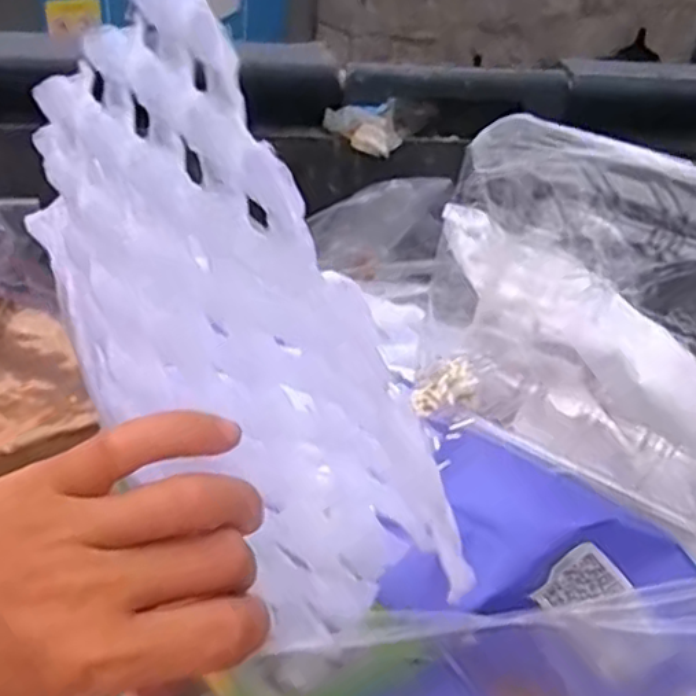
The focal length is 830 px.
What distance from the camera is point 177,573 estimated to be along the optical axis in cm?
23.1

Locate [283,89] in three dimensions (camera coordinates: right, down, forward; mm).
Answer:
(-54, -217, 695)

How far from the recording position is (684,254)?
330 millimetres

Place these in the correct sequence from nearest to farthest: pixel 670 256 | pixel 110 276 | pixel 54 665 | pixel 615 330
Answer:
1. pixel 54 665
2. pixel 110 276
3. pixel 670 256
4. pixel 615 330

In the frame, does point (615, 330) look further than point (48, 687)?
Yes

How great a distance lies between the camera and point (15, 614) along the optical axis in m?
0.22

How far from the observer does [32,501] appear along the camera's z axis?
0.756 ft

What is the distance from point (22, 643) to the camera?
8.46 inches

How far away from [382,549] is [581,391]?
0.392ft

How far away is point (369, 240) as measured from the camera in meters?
0.72

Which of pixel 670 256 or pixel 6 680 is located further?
pixel 670 256

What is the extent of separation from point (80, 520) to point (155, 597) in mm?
30

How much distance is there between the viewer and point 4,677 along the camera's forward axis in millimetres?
217

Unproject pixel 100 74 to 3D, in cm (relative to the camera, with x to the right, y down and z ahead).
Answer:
(-7.1, -7.9, 23.7)

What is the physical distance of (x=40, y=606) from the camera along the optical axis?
217mm

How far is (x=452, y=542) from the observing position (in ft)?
0.84

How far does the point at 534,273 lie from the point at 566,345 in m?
0.04

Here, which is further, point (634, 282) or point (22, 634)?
point (634, 282)

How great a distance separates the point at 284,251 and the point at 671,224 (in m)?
0.18

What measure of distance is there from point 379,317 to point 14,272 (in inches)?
17.43

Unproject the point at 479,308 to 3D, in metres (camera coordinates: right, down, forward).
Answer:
(0.058, -0.018, 0.368)

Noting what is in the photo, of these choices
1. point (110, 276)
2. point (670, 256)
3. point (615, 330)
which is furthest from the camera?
point (615, 330)

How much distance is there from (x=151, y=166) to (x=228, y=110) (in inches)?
1.17
